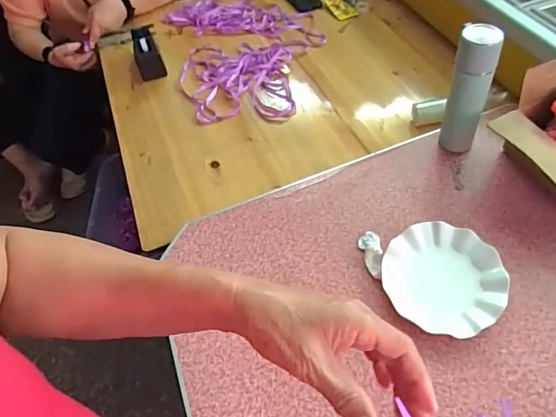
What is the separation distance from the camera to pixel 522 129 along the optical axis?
2.213ft

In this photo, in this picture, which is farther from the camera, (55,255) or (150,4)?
(150,4)

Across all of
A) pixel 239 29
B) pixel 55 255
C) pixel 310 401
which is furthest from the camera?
pixel 239 29

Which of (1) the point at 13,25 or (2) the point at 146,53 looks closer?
(2) the point at 146,53

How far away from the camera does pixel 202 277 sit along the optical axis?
13.19 inches

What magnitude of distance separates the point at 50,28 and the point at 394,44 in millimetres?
1083

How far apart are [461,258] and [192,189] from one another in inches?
20.42

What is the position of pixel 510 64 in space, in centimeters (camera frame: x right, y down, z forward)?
(49.8, -30.7, 85.8)

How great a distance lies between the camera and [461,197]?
750 millimetres

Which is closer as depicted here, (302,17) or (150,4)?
(302,17)

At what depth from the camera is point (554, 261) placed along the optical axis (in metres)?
0.64

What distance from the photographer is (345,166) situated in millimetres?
825

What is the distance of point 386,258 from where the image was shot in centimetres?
68.0

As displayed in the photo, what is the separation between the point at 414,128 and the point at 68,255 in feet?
2.40

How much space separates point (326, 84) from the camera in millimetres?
1059

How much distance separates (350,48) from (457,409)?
2.905ft

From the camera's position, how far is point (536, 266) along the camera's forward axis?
0.65 meters

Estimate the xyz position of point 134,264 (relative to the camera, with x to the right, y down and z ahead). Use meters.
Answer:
(-0.112, 0.044, 0.365)

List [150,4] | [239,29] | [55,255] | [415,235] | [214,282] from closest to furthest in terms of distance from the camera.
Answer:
[214,282] → [55,255] → [415,235] → [239,29] → [150,4]

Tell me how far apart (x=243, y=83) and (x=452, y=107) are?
21.20 inches

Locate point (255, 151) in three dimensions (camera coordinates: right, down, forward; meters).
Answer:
(-0.044, -0.124, 0.932)

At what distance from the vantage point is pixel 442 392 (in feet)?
1.88

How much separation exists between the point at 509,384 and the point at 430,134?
0.48 meters
